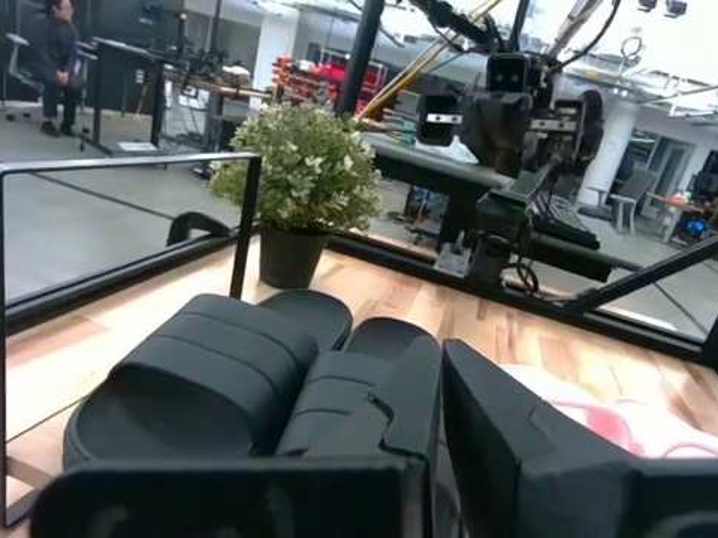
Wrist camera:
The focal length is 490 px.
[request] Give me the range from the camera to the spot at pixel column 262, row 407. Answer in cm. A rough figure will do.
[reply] ~25 cm
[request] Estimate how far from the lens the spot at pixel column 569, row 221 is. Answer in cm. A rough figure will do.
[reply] ~99 cm
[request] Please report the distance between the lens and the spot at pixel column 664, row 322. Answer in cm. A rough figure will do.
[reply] ~76 cm
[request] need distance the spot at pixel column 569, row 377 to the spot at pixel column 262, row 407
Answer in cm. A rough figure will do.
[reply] ~44 cm
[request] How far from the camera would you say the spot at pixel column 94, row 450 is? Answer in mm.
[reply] ~229 mm
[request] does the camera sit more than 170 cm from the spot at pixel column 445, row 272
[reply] No
